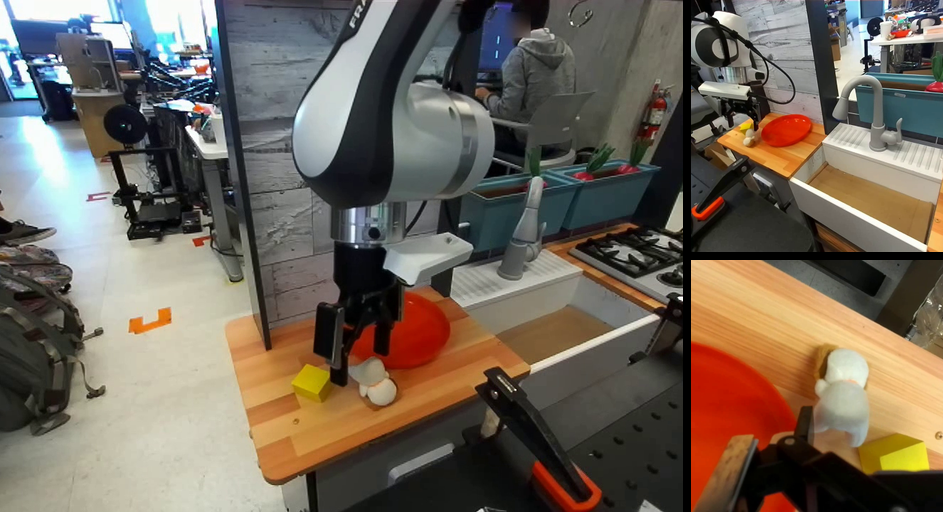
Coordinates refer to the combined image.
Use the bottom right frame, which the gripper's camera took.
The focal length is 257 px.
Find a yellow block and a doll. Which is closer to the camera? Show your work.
Yellow block: at (896, 456), depth ≈ 19.9 cm
Doll: at (844, 400), depth ≈ 16.2 cm
Compare the depths: 16.2 < 19.9
Closer to the camera: doll
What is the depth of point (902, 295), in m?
0.664
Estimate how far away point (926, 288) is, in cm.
46.2
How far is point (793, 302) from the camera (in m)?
0.187
